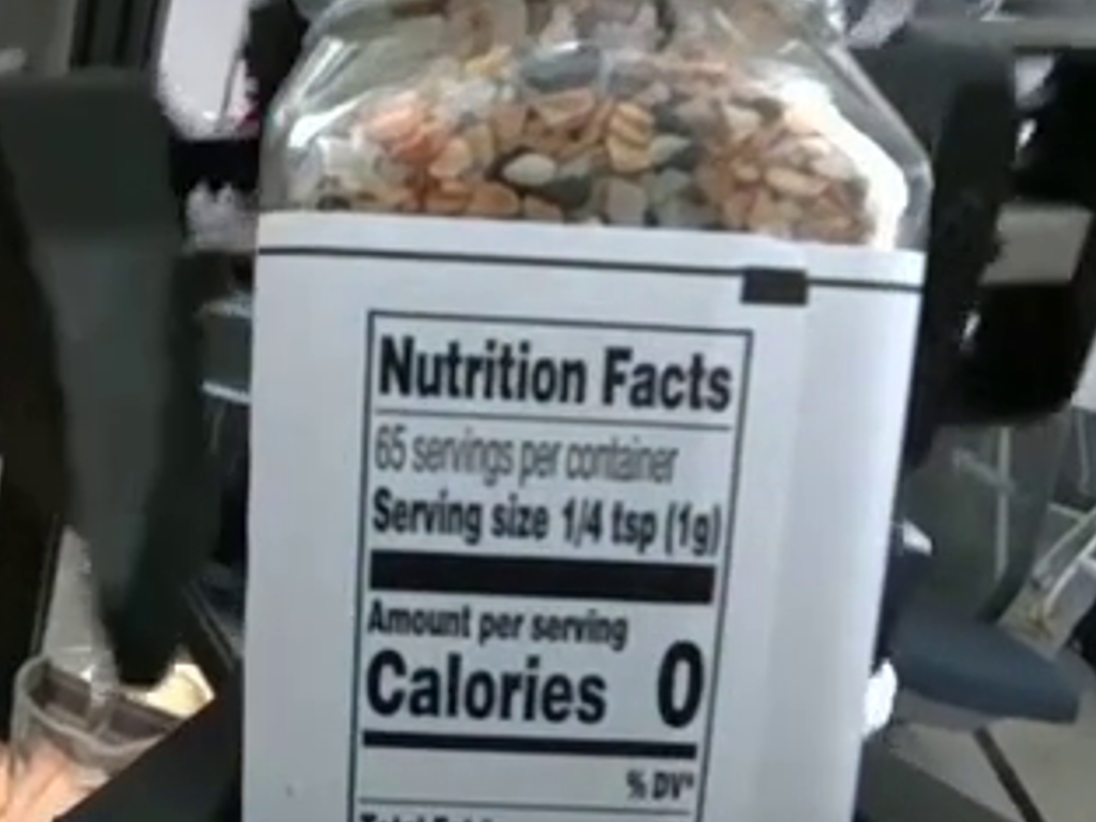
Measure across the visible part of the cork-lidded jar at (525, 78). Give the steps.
Actual size ≈ 4.0 cm
Edges: (292, 78), (863, 78)
Size in pixels = 863 − 292 = 571 px
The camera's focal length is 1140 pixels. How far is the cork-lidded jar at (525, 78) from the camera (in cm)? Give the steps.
Depth = focal length × actual size / size in pixels = 1140 × 4.0 / 571 = 8.0 cm
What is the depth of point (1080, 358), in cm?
16.7
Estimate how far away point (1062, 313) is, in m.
0.166
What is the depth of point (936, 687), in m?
2.495
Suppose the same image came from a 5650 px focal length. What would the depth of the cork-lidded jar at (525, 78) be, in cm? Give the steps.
Depth = focal length × actual size / size in pixels = 5650 × 4.0 / 571 = 39.6 cm
